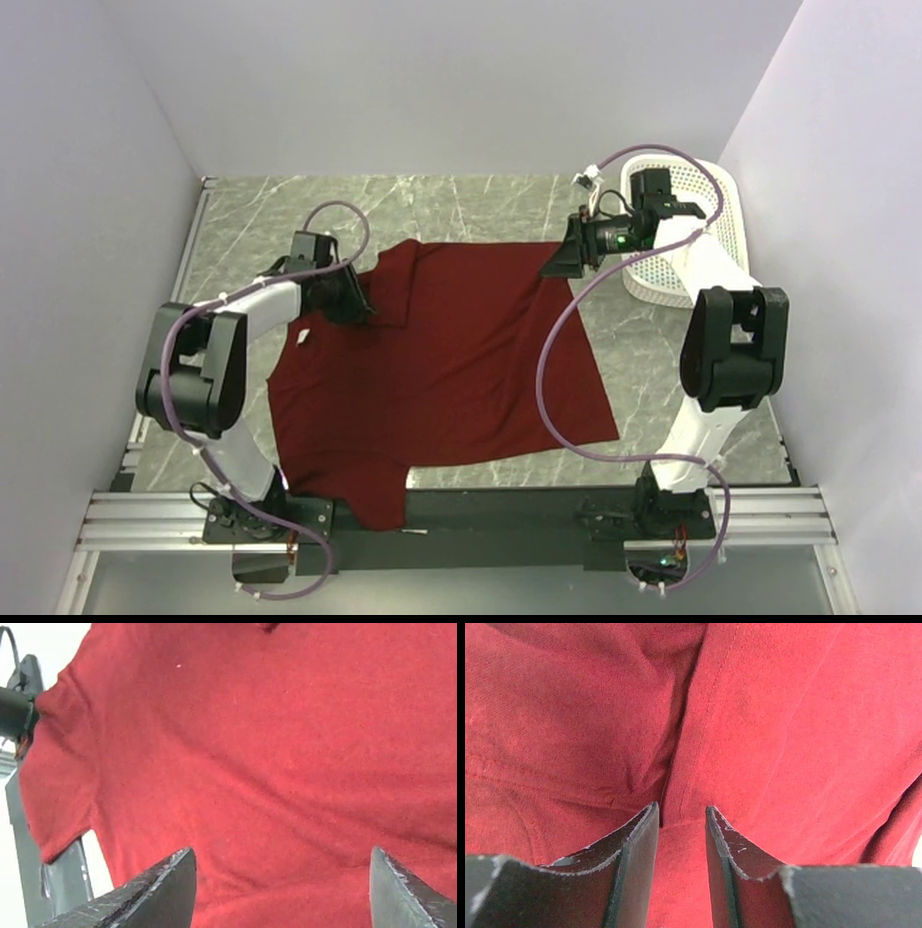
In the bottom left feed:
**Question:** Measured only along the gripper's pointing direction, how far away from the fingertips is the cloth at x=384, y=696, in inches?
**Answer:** 7.0 inches

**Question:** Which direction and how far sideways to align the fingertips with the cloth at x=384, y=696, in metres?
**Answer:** 0.062 metres to the right

